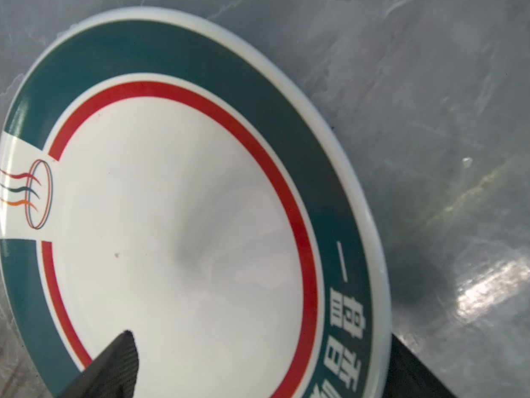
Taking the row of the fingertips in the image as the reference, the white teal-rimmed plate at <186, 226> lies above it.
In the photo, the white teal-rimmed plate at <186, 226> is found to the left of the gripper.
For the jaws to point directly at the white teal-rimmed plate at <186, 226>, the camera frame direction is up.
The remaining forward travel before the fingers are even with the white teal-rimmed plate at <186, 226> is 0.039 m.
